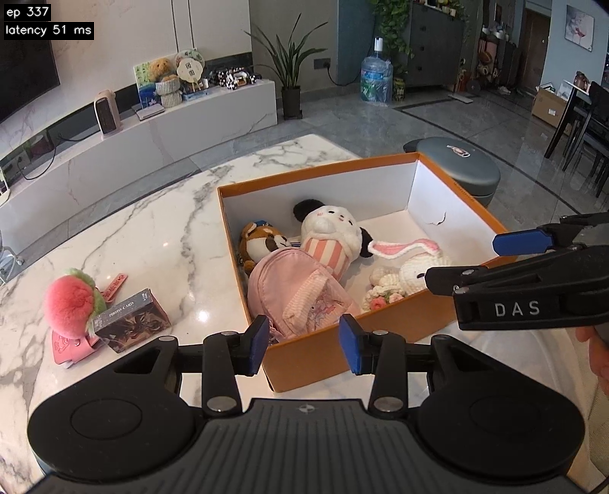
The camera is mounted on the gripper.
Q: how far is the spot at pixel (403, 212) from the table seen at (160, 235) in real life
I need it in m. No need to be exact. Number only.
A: 0.4
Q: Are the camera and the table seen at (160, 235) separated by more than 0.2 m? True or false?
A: True.
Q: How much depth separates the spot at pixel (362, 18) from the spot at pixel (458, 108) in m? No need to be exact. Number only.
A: 0.5
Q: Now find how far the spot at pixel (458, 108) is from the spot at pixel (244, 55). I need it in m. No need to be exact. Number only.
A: 2.0
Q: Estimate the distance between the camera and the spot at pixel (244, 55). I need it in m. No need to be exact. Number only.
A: 1.5
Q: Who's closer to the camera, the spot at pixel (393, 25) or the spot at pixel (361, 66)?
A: spot at pixel (393, 25)
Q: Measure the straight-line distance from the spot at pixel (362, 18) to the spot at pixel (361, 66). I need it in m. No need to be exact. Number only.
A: 0.5
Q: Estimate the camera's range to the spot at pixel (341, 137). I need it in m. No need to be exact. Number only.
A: 1.6
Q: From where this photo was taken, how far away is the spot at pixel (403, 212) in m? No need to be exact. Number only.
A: 0.5
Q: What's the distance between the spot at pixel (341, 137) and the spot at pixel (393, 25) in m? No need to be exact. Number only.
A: 1.3
